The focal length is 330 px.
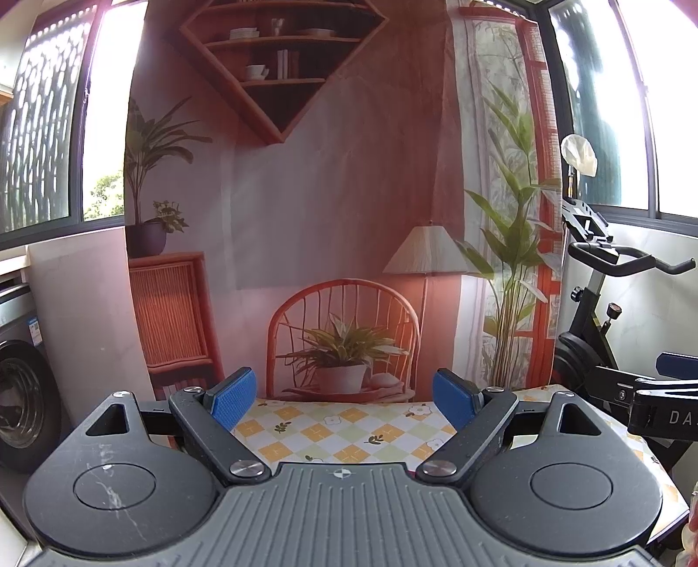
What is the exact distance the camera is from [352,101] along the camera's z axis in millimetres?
688

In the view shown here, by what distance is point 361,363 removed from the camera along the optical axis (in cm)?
89.0

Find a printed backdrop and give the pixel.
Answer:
(306, 196)

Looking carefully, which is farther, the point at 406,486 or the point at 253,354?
the point at 253,354

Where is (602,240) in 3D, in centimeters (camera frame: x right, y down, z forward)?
(86.8, -17.9, 82.4)

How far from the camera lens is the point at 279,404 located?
820 millimetres

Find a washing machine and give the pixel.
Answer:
(18,406)

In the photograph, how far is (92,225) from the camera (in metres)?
0.96

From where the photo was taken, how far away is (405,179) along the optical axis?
75.8cm

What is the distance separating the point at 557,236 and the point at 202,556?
110.8 cm

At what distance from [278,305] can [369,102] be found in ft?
1.81

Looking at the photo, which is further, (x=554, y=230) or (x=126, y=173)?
(x=554, y=230)

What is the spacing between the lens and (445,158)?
76.1 cm

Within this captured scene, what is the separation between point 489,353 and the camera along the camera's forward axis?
925mm

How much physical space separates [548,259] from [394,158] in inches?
22.83

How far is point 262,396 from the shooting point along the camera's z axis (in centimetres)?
88.1

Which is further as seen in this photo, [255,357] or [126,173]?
[255,357]

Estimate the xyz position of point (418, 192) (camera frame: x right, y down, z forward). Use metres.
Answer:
(0.187, -0.253, 0.773)

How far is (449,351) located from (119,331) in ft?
3.76

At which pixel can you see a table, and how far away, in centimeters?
(340,436), 68.4 centimeters
